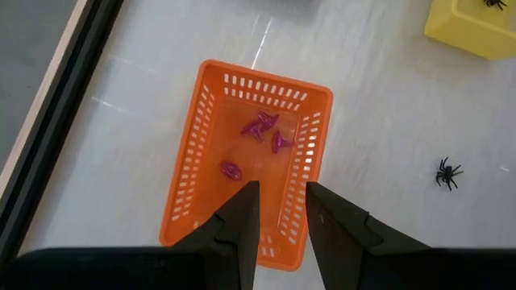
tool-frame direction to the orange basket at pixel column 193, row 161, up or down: down
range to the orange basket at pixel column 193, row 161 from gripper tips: 5.7 inches
